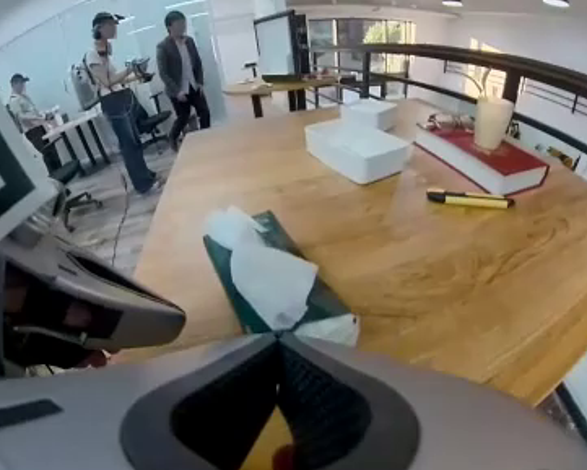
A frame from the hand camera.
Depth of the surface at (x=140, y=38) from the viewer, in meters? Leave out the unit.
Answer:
2.41
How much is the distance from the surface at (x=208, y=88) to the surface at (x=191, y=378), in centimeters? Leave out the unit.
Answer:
396
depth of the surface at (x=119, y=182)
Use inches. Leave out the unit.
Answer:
92
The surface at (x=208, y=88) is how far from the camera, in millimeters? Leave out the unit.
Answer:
3139
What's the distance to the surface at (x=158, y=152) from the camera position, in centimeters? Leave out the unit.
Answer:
292
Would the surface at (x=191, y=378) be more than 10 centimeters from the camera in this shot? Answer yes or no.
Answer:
no
